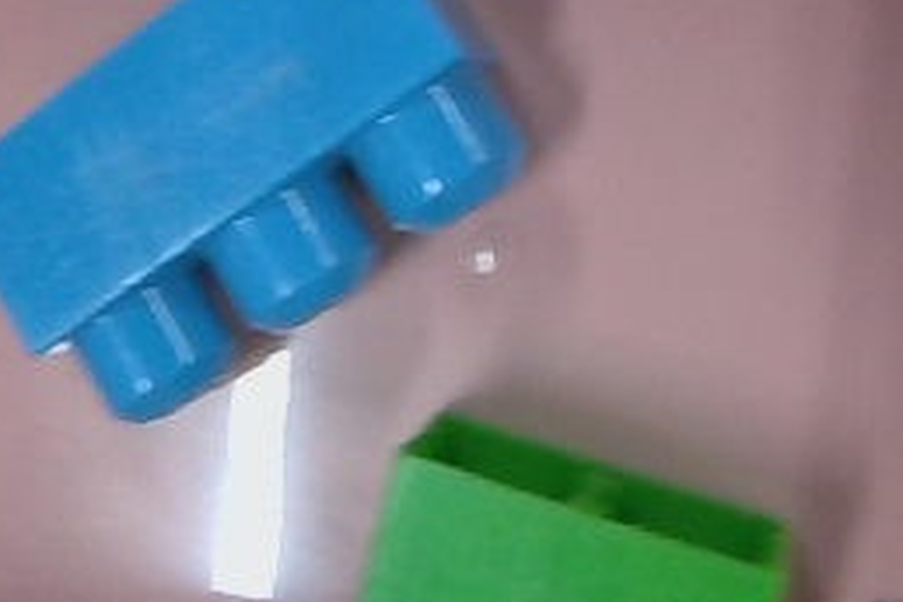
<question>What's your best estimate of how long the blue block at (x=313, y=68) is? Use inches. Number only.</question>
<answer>3.8</answer>
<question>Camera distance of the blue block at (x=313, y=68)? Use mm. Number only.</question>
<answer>275</answer>
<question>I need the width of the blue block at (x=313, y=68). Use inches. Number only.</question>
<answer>2.3</answer>
